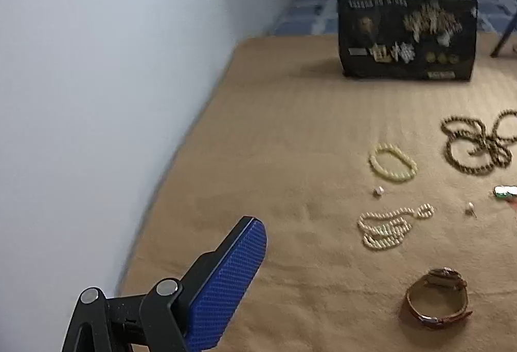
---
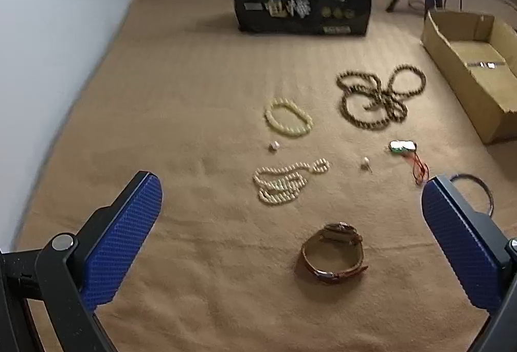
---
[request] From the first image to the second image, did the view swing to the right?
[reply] Yes
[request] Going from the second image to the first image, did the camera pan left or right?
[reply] Left
